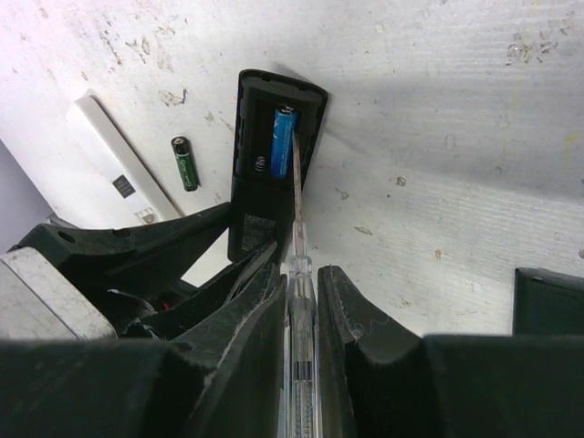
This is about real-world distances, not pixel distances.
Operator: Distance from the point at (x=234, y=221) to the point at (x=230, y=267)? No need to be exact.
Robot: They're about 4 centimeters apart.
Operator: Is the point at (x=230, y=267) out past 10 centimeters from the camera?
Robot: Yes.
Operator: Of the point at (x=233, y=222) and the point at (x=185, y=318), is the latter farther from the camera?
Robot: No.
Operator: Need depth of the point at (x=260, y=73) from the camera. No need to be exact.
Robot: Around 18 centimeters.
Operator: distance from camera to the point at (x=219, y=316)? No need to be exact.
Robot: The camera is 9 centimeters from the point at (x=219, y=316).
